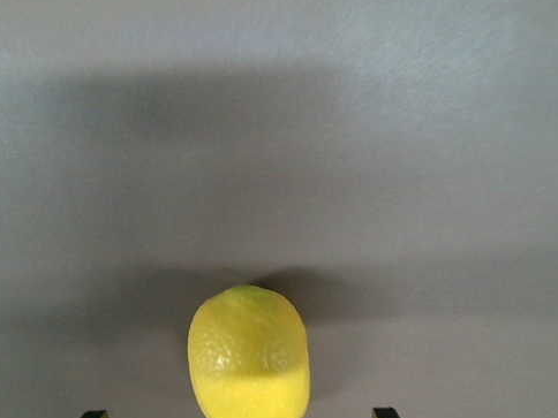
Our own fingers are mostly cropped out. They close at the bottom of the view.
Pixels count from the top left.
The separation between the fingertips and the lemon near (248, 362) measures 2 in.
